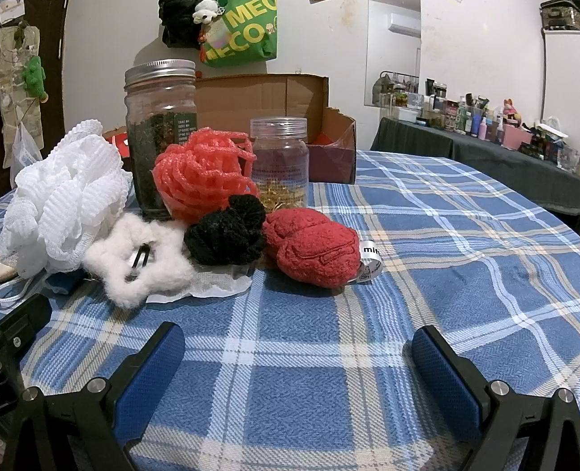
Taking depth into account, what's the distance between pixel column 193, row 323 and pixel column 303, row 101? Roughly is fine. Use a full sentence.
The real-world distance between pixel column 193, row 323 and pixel column 303, row 101 is approximately 477 millimeters.
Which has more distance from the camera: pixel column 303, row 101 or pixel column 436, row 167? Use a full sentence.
Ranking pixel column 436, row 167 and pixel column 303, row 101 by depth, the farther comes out as pixel column 303, row 101.
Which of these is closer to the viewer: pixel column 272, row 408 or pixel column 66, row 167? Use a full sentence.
Weighing pixel column 272, row 408 against pixel column 66, row 167 for camera distance, the nearer is pixel column 272, row 408.
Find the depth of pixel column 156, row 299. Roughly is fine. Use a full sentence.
The image puts pixel column 156, row 299 at a depth of 121 millimeters.
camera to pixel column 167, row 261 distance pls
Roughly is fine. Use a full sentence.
Relative to the camera, pixel column 167, row 261 sits at a depth of 131 millimeters.
